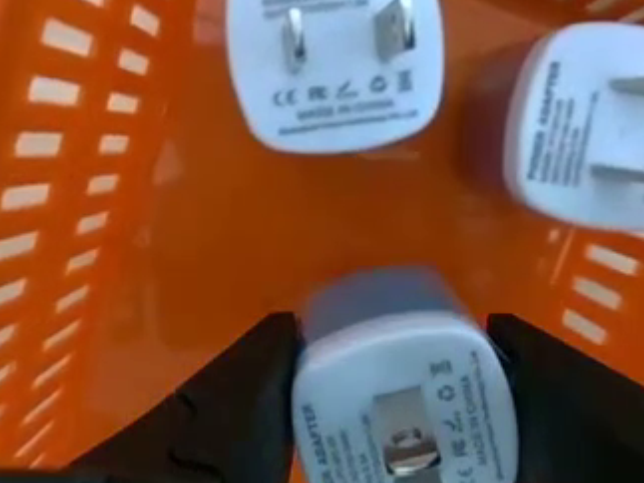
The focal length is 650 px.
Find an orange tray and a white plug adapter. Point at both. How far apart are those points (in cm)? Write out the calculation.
Orange tray: pixel (114, 228), depth ~ 12.0 cm
White plug adapter: pixel (335, 28), depth ~ 8.8 cm
Offset across the image ~ 4.9 cm
Depth offset = 12.0 - 8.8 = 3.2 cm
Distance = sqrt(offset across the image**2 + depth offset**2) = sqrt(4.9**2 + 3.2**2) = 5.9 cm
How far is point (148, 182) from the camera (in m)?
0.124
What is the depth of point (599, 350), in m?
0.120
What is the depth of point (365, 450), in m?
0.086
